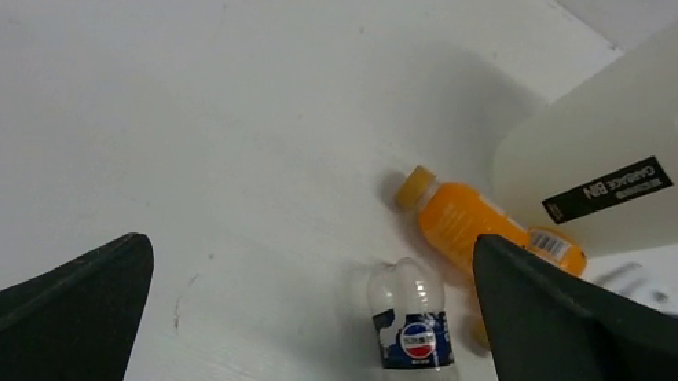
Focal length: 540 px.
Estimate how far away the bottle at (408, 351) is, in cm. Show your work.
Real span ≈ 5.3 cm
Edge pixels: (381, 355), (450, 345)
Apparent span = sqrt((450 - 381)^2 + (355 - 345)^2) = 70 px
Depth = focal length * real span / apparent span = 540 * 5.3 / 70 = 40.9 cm
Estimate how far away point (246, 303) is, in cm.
41.2
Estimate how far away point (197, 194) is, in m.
0.423
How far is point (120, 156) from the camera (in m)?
0.408
